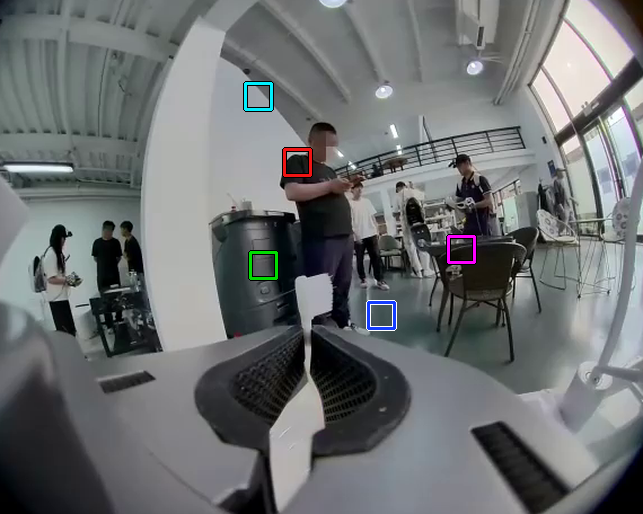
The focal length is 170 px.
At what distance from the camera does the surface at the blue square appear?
5.3 ft
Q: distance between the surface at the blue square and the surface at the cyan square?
10.8 ft
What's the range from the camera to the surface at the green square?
3.2 ft
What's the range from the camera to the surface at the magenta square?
2.5 ft
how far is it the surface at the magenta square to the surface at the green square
3.6 ft
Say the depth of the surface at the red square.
3.1 ft
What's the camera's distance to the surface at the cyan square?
5.9 ft
